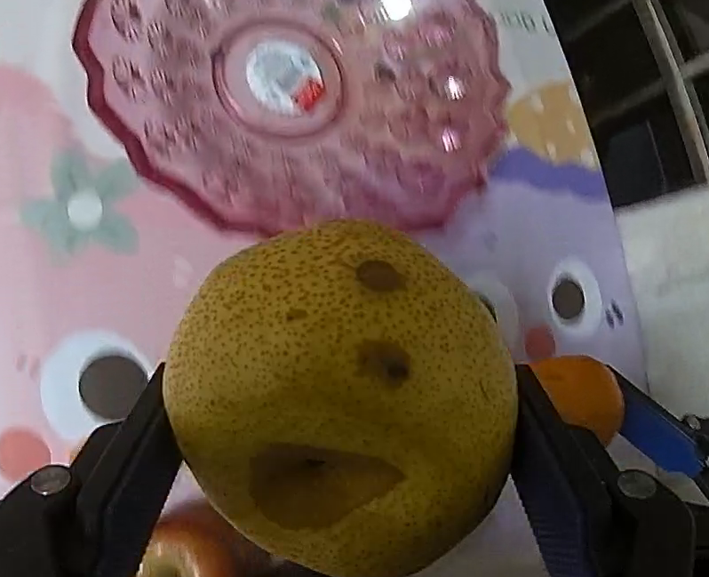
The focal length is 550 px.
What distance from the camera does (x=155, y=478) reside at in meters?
0.090

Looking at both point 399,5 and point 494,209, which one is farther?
point 494,209

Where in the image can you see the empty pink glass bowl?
[292,68]

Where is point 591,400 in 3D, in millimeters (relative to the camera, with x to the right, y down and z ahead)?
(79, 39, 169)

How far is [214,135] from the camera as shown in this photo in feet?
1.038

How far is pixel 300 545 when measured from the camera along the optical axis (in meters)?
0.096

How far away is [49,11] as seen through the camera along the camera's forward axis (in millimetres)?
289

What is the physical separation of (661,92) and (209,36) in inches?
18.62

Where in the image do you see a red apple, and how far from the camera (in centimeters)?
(186, 575), 23.5 centimeters

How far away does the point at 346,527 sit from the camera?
0.299 feet

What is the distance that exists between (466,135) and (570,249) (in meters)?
0.164

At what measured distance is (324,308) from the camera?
0.085 m

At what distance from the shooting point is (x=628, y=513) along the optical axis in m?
0.070

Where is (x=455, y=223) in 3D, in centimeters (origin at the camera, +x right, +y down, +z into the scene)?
(7.3, -4.6, 39.1)

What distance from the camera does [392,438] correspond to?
0.084 m

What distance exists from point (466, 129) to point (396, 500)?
11.67 inches

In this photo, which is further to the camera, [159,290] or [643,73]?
[643,73]

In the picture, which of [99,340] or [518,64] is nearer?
[99,340]

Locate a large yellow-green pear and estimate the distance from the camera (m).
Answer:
[341, 397], 0.082 m
